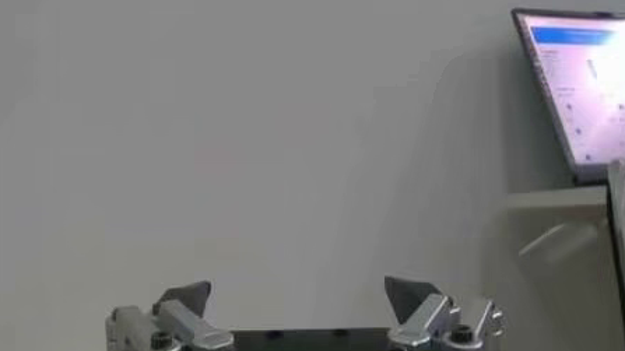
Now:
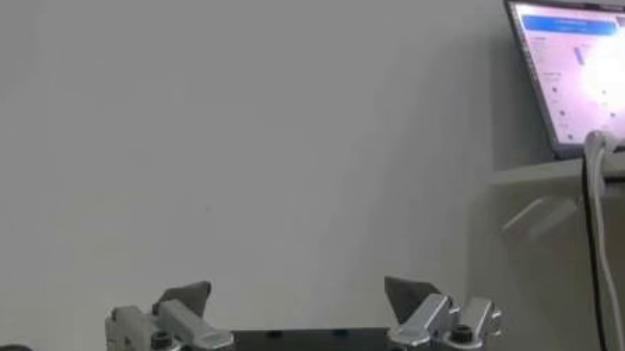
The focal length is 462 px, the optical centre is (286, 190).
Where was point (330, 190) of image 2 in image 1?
[335, 220]
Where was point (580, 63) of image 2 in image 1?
[595, 77]
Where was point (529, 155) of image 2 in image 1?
[544, 178]
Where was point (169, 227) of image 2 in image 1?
[166, 265]
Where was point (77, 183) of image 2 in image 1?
[67, 223]
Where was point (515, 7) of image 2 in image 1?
[524, 19]
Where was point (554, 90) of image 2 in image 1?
[568, 106]
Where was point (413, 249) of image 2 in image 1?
[424, 278]
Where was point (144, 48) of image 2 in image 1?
[135, 76]
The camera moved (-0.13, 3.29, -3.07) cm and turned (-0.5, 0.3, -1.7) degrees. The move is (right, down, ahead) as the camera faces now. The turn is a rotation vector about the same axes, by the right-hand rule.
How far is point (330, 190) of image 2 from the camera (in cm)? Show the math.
Match in image 1: (335, 220)
Lens distortion: small
With the camera's turn undone = (335, 220) rotated by (0.5, -0.3, 1.7) degrees = (332, 217)
Shift in y = 217 - 190 = 27 px
Pixels from centre = 217 - 190 = 27 px
Depth = (focal length × move down - pixels from centre × move ahead) / shift = (462 × 3.29 - 27 × (-3.07)) / 27 = (1519.98 - (-82.89)) / 27 = 1602.87 / 27 = 59.4 cm
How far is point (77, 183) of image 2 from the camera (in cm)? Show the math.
Match in image 1: (67, 223)
Lens distortion: small
With the camera's turn undone = (67, 223) rotated by (0.5, -0.3, 1.7) degrees = (63, 212)
Shift in y = 212 - 183 = 29 px
Pixels from centre = 212 - 190 = 22 px
Depth = (focal length × move down - pixels from centre × move ahead) / shift = (462 × 3.29 - 22 × (-3.07)) / 29 = (1519.98 - (-67.54)) / 29 = 1587.52 / 29 = 54.7 cm
